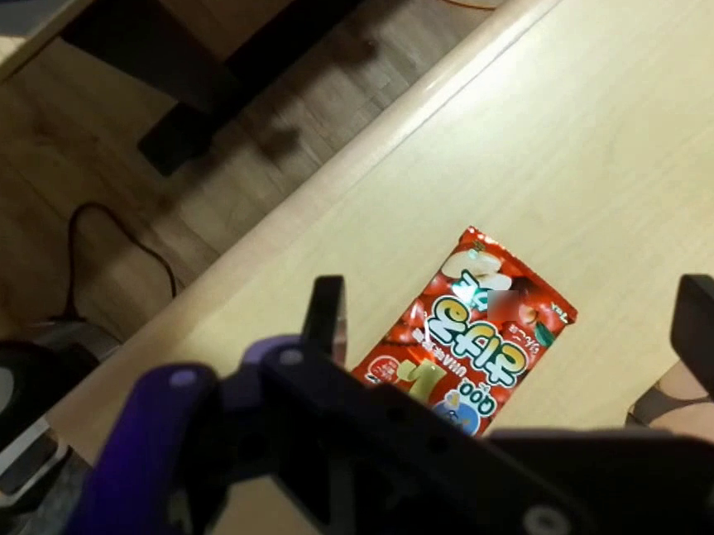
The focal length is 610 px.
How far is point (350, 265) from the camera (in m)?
0.420
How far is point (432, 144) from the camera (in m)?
0.419
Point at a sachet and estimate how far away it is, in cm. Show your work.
Position in the image: (484, 327)
Endpoints: (413, 298), (521, 384)
Size in the image = √((521 − 413)² + (384 − 298)²) = 138 px
Real size ≈ 9.5 cm
Depth = focal length × real size ÷ size in the image = 610 × 9.5 ÷ 138 = 42.0 cm
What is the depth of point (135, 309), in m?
1.210
